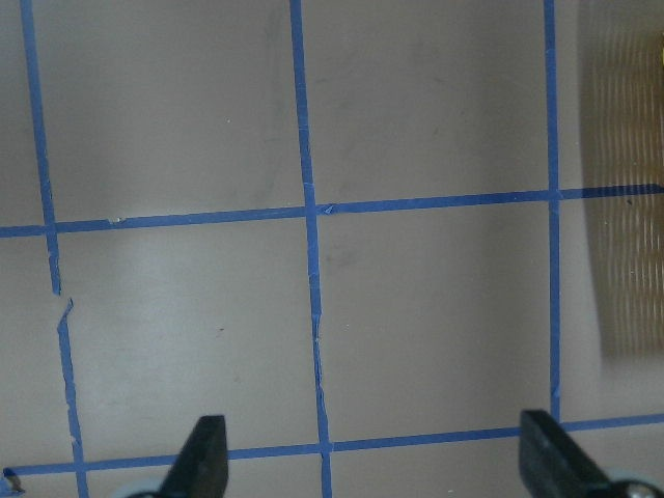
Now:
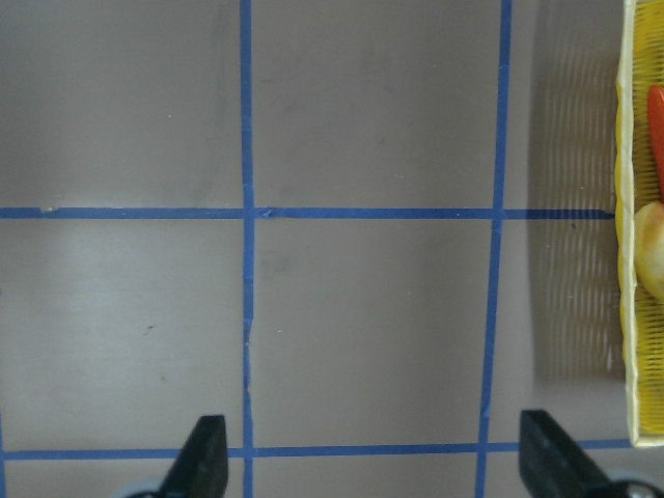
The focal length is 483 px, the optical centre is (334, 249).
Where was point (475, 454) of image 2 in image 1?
hidden
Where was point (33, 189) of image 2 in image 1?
[101, 202]
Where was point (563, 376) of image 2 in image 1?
[630, 351]
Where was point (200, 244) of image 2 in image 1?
[265, 244]
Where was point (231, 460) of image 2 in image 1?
[308, 456]
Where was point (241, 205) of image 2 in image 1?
[302, 204]
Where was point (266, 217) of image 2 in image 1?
[327, 213]
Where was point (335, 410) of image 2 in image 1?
[406, 400]
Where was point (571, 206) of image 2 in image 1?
[625, 183]
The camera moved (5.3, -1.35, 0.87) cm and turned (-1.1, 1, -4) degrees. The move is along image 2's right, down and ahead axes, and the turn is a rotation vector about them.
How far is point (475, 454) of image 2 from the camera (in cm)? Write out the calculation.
In image 1: hidden, so can't triangulate
Estimated depth ≈ 49.8 cm
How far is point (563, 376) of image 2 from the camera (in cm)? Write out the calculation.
In image 1: (630, 351)
Lens distortion: small
Without the rotation = (630, 351) rotated by (1.1, -1, 4) degrees = (610, 360)
Disparity in x = 610 - 563 = 47 px
Pixels from centre = 610 - 334 = 276 px
Depth = (focal length * move right - pixels from centre * move ahead) / disparity = (483 * 5.3 - 276 * 0.87) / 47 = (2559.9 - 240.12) / 47 = 2319.78 / 47 = 49.4 cm
